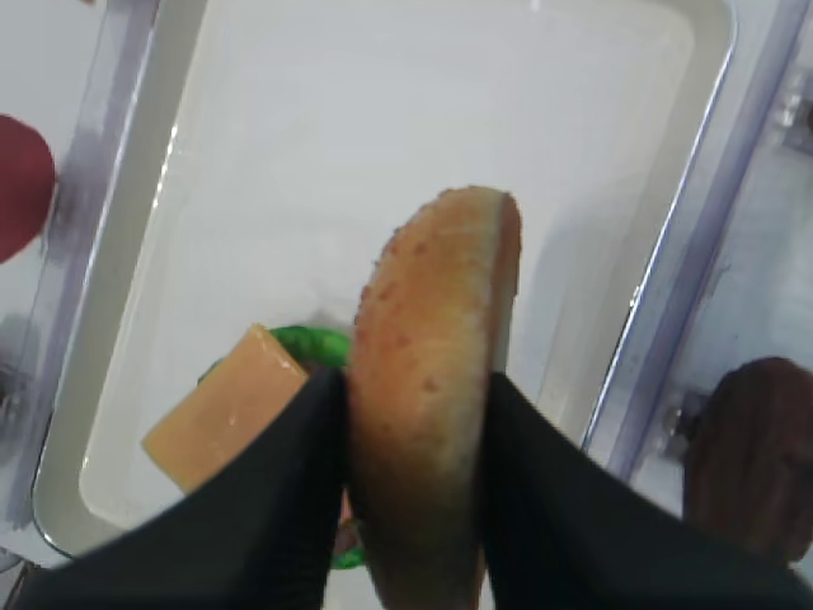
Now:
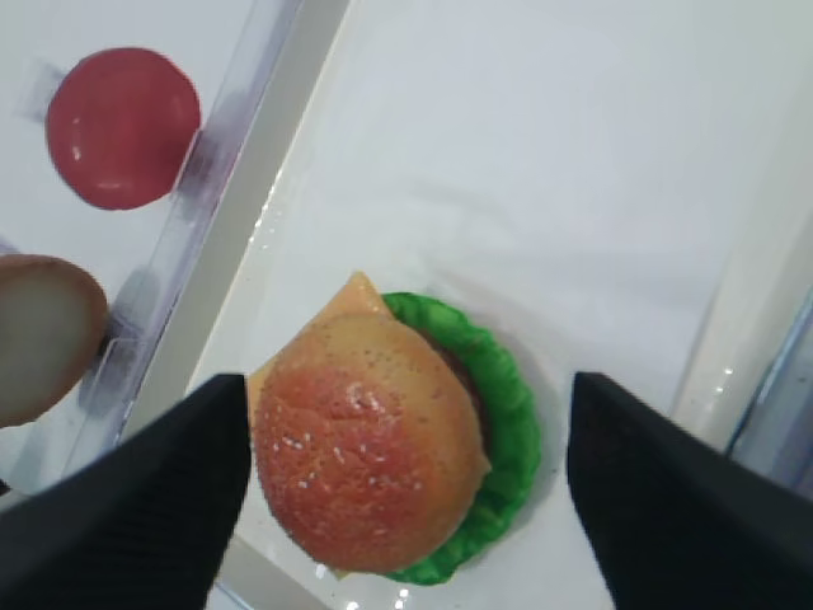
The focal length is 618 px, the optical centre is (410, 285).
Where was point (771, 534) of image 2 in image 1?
on the gripper
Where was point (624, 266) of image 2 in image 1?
hidden
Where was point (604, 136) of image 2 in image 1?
[454, 166]
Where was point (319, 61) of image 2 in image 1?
[175, 98]
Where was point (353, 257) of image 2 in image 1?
[241, 288]
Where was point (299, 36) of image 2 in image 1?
[151, 77]
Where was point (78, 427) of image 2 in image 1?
out of view
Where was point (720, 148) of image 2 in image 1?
[549, 174]
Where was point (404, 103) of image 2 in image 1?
[269, 138]
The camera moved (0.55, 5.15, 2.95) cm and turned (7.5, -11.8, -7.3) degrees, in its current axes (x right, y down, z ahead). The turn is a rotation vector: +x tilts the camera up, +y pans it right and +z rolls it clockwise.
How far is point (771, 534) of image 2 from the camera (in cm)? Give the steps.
Same point in image 1: it moves with the camera, so can't triangulate
Estimated depth ≈ 6.6 cm
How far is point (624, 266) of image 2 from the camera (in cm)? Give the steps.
Same point in image 1: hidden, so can't triangulate
Estimated depth ≈ 25.8 cm
